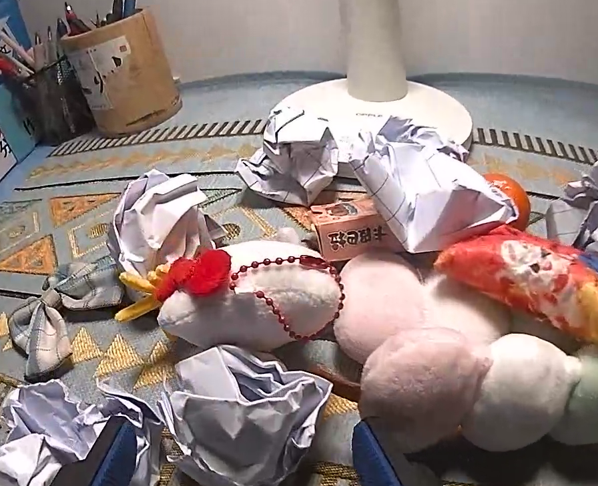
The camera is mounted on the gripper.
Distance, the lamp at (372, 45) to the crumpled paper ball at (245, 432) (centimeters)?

29.2 cm

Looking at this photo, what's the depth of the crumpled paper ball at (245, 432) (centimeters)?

10.3 cm

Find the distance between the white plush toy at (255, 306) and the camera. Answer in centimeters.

12.3 cm

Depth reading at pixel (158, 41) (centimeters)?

36.5 cm

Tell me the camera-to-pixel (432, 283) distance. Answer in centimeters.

16.5 cm

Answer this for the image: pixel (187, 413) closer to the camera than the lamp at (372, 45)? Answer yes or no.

yes

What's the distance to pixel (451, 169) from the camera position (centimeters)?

16.9 cm

